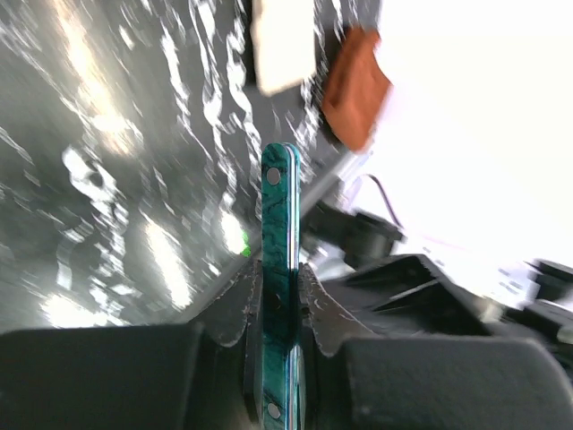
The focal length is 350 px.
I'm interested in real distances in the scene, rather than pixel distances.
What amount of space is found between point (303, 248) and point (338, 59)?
30.0 cm

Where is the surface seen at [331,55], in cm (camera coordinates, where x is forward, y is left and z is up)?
(49.3, -6.2, 23.0)

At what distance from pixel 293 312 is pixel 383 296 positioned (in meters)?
0.087

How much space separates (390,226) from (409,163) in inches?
12.70

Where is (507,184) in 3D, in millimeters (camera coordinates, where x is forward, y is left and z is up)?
(708, -449, 68)

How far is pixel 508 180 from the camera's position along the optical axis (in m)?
0.702

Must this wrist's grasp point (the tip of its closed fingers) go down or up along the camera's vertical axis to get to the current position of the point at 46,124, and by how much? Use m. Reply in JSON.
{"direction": "up", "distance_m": 0.077}

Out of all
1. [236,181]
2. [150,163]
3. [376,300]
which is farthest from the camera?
[236,181]

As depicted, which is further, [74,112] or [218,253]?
[218,253]

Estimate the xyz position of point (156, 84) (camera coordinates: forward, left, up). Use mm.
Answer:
(267, 101, 103)

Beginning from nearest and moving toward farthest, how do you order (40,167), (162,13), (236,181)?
(40,167)
(162,13)
(236,181)

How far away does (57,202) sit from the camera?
9.05 inches

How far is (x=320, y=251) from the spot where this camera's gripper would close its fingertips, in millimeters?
501

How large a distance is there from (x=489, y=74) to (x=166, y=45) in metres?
0.584

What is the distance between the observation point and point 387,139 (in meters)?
0.793

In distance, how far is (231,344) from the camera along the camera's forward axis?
63 mm

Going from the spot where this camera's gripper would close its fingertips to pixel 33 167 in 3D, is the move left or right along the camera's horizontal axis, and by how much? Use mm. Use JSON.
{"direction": "left", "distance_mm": 154}

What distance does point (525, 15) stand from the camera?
0.542 m

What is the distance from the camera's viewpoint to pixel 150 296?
0.330 meters

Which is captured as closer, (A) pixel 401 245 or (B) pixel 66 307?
(B) pixel 66 307

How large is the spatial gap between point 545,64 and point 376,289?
0.595 metres

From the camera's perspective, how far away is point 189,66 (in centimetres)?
28.8

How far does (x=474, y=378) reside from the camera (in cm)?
3.1

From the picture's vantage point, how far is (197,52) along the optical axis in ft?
0.956

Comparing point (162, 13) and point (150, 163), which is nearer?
point (162, 13)

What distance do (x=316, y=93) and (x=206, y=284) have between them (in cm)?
29.7

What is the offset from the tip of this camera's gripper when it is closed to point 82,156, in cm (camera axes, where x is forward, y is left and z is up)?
(8.6, 13.7, 6.1)
